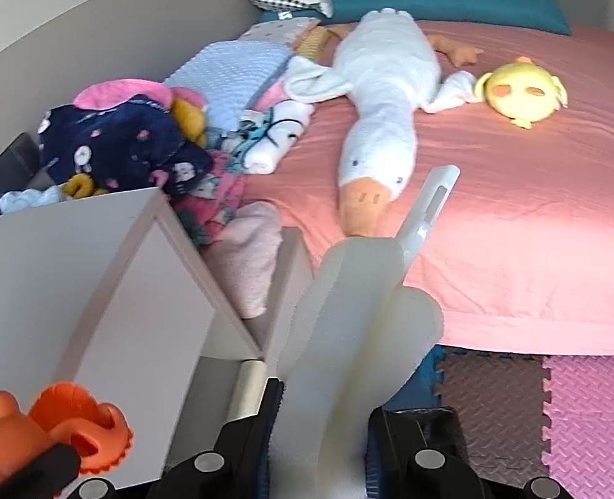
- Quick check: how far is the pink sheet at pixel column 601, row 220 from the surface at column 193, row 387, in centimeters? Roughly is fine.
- ~77 cm.
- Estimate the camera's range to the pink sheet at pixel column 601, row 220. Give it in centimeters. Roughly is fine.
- ~56 cm.
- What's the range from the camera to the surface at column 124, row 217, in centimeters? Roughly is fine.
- ~31 cm.
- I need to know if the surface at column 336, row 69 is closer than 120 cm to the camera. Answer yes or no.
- Yes.
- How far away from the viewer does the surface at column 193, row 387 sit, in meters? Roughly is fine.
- ~0.54 m.
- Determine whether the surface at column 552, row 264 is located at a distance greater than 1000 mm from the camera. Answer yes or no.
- No.
